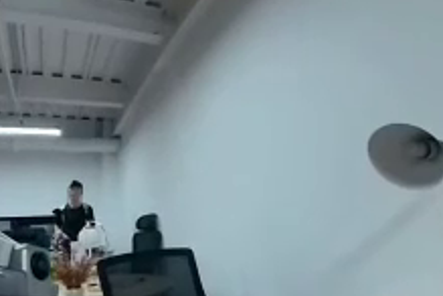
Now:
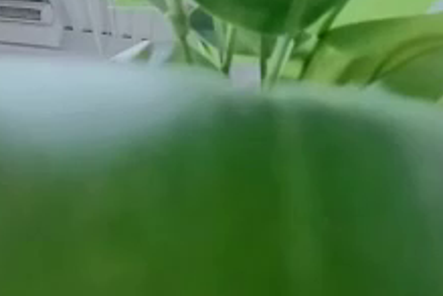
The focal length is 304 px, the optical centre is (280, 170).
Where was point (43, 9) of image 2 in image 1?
out of view
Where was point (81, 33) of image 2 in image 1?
out of view
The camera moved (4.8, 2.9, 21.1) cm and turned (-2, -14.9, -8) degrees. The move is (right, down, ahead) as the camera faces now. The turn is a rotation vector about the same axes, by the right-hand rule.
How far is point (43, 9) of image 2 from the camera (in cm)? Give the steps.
In image 1: out of view, so can't triangulate
Depth by eye ≈ 236.8 cm
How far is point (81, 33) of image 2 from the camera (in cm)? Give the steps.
In image 1: out of view, so can't triangulate
Depth by eye ≈ 313.9 cm
